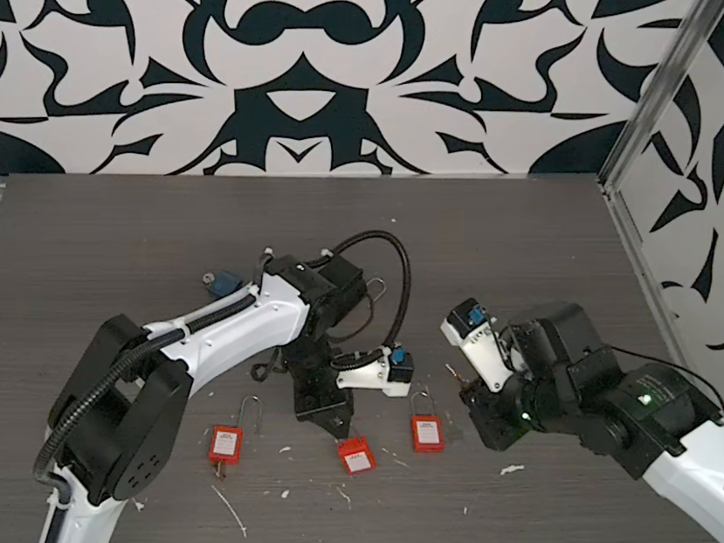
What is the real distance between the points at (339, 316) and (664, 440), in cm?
36.0
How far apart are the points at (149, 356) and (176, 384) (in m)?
0.053
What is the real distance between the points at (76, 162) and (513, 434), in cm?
92.1
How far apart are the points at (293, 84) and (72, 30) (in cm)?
36.8
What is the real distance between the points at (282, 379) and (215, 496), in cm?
20.6
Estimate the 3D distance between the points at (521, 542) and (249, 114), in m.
0.788
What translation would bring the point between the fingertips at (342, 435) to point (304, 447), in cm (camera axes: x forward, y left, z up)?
5.7, 4.7, -3.3
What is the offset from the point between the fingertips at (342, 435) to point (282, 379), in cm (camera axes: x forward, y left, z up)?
-6.5, 7.9, 8.5
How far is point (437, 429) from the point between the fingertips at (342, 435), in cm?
14.4
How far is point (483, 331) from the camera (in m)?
0.684
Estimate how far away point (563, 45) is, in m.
1.083
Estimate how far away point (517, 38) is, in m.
1.073
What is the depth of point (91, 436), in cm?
53.2
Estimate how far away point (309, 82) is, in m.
1.137
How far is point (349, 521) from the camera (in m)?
0.855
